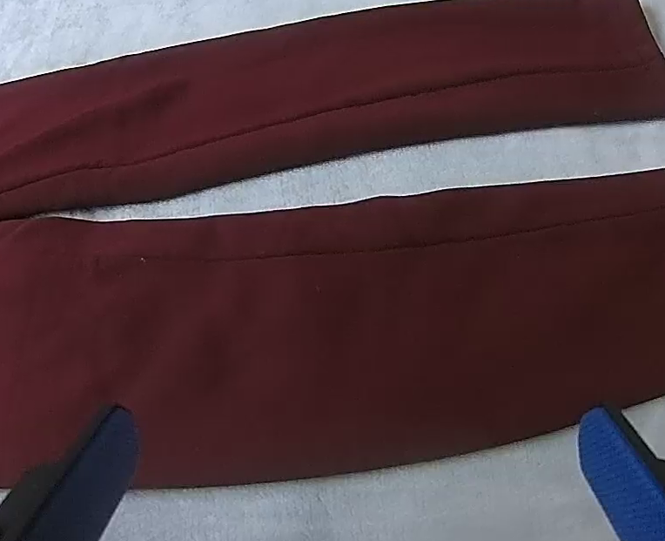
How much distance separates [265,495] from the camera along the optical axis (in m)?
0.260

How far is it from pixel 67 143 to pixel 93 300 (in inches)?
5.59

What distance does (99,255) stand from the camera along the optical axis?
0.330 metres

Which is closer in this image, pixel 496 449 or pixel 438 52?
pixel 496 449

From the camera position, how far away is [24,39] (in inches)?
18.35

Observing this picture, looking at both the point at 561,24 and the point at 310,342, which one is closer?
the point at 310,342

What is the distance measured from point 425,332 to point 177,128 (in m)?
0.224

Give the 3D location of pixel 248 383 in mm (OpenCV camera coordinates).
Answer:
(-46, 61, 282)

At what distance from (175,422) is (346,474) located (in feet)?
0.321

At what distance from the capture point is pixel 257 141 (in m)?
0.345

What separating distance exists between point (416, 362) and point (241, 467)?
108 millimetres

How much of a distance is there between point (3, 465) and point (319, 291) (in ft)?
0.760

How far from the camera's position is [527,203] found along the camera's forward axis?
0.977ft

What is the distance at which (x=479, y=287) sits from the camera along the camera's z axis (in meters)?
0.285

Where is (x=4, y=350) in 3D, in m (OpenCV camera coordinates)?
(-0.221, 0.054, 0.309)

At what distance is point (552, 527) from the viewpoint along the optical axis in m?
0.225

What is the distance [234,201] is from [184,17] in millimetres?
224

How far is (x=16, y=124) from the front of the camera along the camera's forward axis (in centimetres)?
39.6

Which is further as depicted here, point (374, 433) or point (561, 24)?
point (561, 24)

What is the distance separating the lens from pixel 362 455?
261 mm

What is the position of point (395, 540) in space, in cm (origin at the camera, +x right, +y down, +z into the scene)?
(3.0, 13.3, 23.9)
